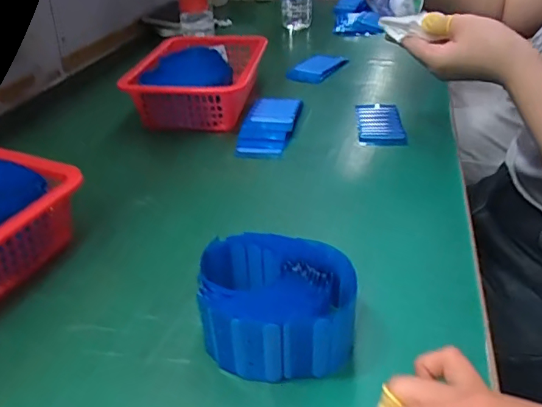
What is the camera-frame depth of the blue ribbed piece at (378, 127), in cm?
59.6
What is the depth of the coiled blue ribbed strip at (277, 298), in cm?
31.0
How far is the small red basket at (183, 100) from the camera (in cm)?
65.3
